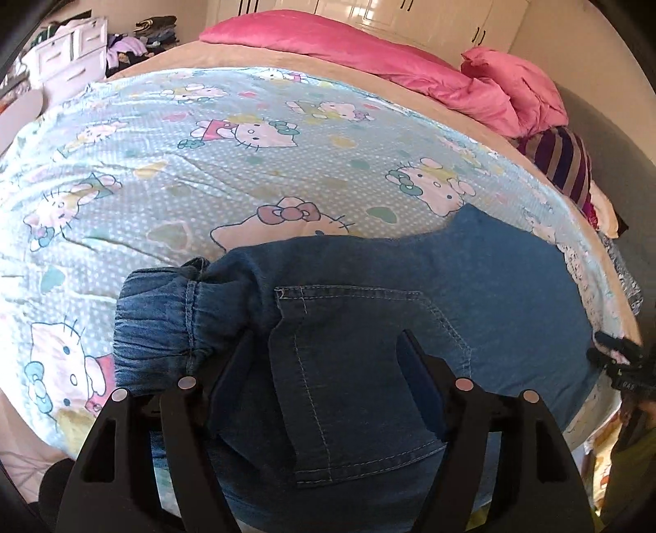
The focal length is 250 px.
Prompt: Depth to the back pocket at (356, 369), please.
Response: About 114 millimeters.

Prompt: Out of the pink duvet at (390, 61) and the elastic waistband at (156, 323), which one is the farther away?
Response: The more distant is the pink duvet.

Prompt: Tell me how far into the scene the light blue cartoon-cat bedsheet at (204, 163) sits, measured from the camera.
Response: I'd estimate 195 millimeters.

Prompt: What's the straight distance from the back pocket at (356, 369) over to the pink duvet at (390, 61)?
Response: Roughly 899 millimeters.

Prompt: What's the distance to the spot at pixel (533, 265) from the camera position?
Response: Roughly 213 millimeters.

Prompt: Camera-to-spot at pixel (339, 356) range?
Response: I'd estimate 115 millimeters.

